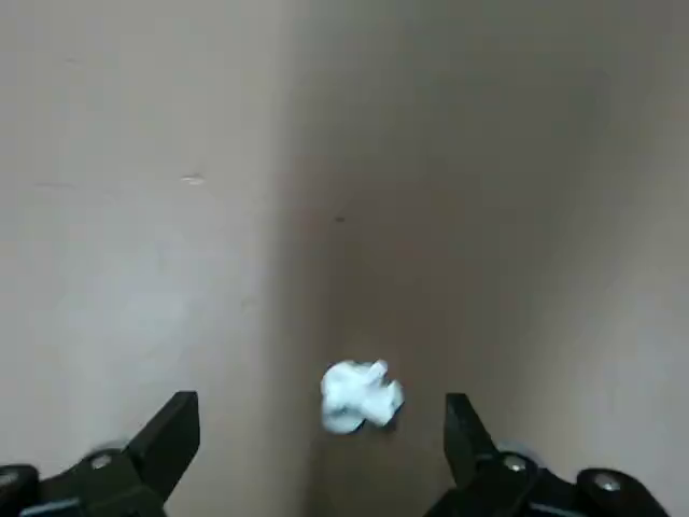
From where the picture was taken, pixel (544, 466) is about 32.3 cm away.
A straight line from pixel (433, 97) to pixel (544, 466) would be 28.9 cm long.
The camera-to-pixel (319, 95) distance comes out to 26.6 cm.
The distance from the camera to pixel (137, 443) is 10.8 cm.
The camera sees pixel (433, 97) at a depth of 27.1 cm.
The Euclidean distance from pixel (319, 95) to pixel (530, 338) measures 22.5 cm.
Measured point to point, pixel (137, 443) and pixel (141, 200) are 19.9 cm apart.
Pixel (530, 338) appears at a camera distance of 30.4 cm.
